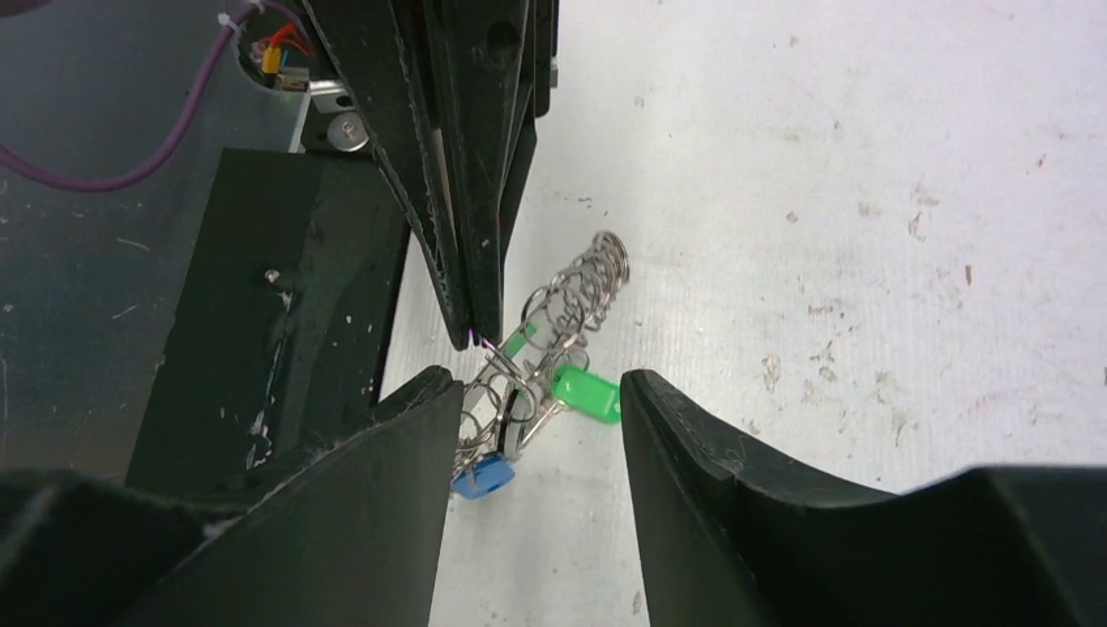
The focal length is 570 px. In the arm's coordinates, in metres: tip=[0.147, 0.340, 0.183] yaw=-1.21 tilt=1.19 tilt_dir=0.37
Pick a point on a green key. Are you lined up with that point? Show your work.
Green key: pixel (582, 391)
Where the gripper would land, going straight down: (553, 445)
Gap right in the picture ≈ 0.017 m
Gap up in the picture ≈ 0.029 m
Picture right, in the arm's axes = (cos(yaw), sin(yaw)) = (cos(-1.21), sin(-1.21)) = (0.353, -0.936)
Picture up, in the arm's axes = (-sin(yaw), cos(yaw)) = (0.936, 0.353)
Move = gap right × picture right + gap up × picture up = 0.017 × (0.353, -0.936) + 0.029 × (0.936, 0.353) = (0.033, -0.006) m
New position = tip + move = (0.147, 0.340) + (0.033, -0.006) = (0.180, 0.334) m
Length of the move = √(0.033² + (-0.006)²) = 0.034 m
Lined up (within 0.02 m)? 0.034 ≥ 0.02, so no
